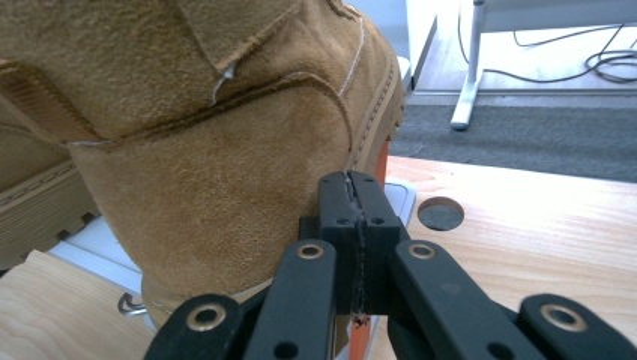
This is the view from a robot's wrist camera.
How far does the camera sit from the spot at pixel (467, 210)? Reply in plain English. From the look of it, the spot at pixel (467, 210) is 36.1 centimeters from the camera.
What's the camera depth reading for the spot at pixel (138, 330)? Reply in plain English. The camera depth at the spot at pixel (138, 330) is 35.3 centimeters.
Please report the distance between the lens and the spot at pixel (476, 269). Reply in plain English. From the viewpoint of this photo, the spot at pixel (476, 269) is 31.2 centimeters away.
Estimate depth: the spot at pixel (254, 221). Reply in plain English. The camera sees the spot at pixel (254, 221) at a depth of 12.0 centimeters.
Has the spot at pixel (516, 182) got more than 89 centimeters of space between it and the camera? no
